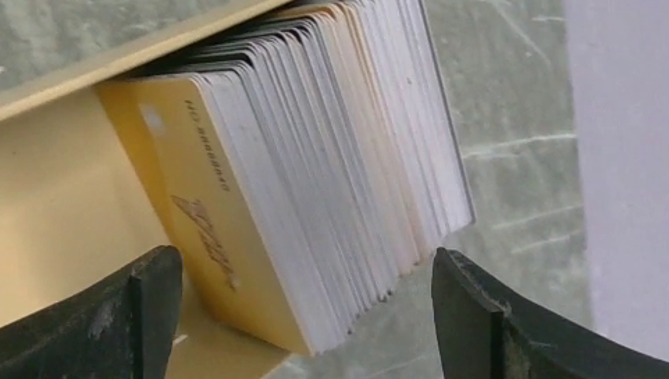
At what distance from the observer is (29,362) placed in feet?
0.260

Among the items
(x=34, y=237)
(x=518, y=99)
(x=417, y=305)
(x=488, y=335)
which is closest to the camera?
(x=488, y=335)

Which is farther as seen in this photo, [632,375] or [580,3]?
[580,3]

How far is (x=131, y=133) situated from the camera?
0.563 ft

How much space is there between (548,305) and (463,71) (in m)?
0.166

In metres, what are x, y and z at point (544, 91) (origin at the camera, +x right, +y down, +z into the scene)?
(0.115, -0.054, 0.332)

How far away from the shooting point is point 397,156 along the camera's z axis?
0.589 feet

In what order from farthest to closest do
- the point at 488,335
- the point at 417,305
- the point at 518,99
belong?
the point at 518,99, the point at 417,305, the point at 488,335

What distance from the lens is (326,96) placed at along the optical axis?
159 millimetres

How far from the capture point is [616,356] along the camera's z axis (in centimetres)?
8.0

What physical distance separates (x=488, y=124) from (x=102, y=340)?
24.2cm

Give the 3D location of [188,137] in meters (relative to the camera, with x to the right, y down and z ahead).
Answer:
(-0.037, -0.013, 0.151)

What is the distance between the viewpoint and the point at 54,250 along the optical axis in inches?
6.82

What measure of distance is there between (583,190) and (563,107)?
6.1 cm

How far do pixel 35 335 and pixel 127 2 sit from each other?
0.120m

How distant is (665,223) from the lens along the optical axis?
34.8cm

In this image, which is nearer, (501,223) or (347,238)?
(347,238)

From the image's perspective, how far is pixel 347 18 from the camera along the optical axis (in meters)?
0.161

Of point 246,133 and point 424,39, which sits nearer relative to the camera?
point 246,133

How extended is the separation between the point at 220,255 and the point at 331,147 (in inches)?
1.81

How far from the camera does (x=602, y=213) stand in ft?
1.233

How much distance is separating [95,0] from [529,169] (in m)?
0.243

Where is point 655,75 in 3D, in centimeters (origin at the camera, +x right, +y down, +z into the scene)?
(16.9, -6.0, 31.7)
